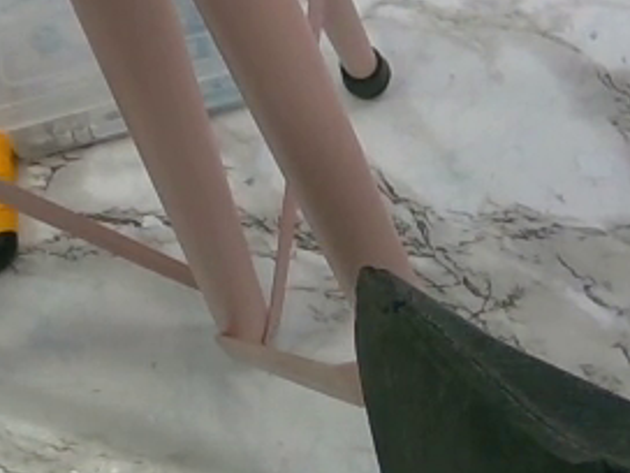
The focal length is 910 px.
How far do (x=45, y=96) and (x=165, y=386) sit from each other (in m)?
0.134

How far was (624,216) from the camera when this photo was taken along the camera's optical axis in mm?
367

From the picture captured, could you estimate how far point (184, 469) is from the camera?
0.334m

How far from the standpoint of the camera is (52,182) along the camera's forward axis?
392 mm

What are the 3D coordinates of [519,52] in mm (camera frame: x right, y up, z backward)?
(86, 79, -404)

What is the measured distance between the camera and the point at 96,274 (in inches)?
14.58

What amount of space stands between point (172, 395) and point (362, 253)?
19.4 centimetres

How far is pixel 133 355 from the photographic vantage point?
35.4cm

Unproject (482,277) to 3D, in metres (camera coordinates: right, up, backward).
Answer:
(0.061, -0.015, -0.360)

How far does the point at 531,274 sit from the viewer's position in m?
0.359

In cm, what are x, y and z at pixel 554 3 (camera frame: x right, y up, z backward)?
(10.3, 10.3, -41.4)

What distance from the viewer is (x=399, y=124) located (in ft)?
1.289

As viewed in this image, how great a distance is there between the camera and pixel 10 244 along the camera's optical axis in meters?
0.366

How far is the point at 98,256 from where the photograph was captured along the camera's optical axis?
1.228 ft

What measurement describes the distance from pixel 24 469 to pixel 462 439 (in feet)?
0.897

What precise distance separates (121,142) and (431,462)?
0.310 metres
